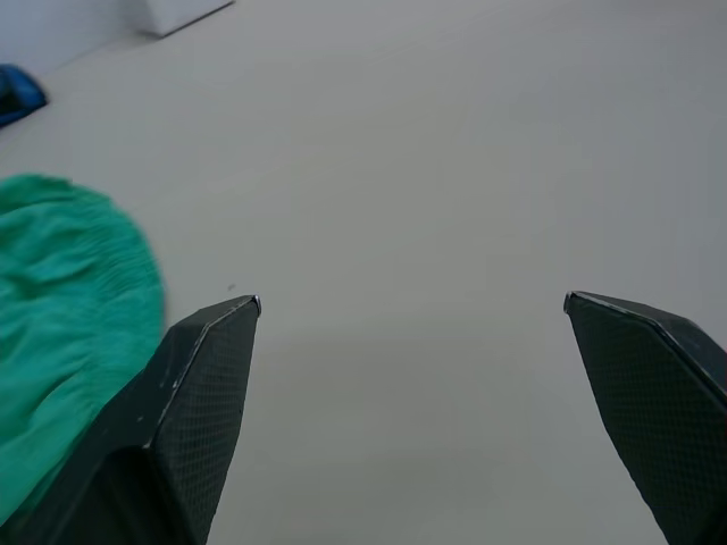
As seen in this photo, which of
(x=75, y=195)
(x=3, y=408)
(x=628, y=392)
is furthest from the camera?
(x=75, y=195)

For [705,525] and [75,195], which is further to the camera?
[75,195]

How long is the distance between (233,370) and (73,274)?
0.655 ft

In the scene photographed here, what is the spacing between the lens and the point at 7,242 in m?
0.240

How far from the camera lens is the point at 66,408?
183 millimetres

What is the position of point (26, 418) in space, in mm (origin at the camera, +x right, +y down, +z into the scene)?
(-140, 61, 183)

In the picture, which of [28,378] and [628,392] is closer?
[628,392]

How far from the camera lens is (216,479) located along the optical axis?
0.231 feet

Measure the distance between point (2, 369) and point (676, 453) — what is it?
25.3 cm

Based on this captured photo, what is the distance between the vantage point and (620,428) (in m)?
0.080

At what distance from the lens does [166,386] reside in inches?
2.41

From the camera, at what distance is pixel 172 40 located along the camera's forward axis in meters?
0.525

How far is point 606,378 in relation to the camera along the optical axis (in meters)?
0.085

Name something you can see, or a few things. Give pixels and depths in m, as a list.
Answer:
- shorts [56, 363]: 0.199 m

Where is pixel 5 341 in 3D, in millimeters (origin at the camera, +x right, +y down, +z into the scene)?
(-169, 33, 208)

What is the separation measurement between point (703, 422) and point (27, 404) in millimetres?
229

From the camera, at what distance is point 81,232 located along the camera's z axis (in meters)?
0.247
